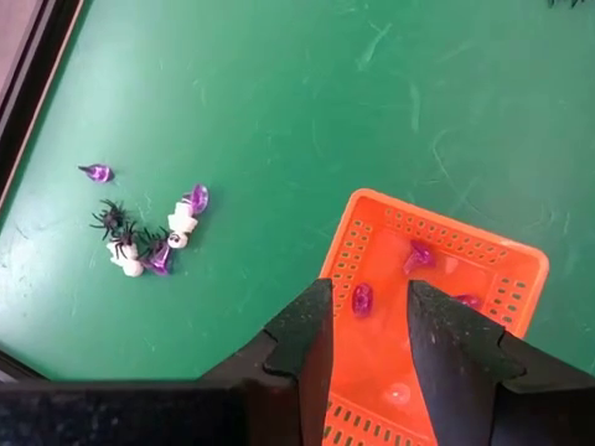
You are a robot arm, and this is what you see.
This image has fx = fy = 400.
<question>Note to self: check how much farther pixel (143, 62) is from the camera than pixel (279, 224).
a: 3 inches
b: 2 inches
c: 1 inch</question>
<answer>b</answer>
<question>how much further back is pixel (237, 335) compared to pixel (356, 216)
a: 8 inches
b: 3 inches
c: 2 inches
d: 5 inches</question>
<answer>b</answer>
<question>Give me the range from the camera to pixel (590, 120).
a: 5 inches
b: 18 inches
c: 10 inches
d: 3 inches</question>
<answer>c</answer>
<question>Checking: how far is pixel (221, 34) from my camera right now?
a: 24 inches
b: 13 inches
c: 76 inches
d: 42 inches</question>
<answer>b</answer>
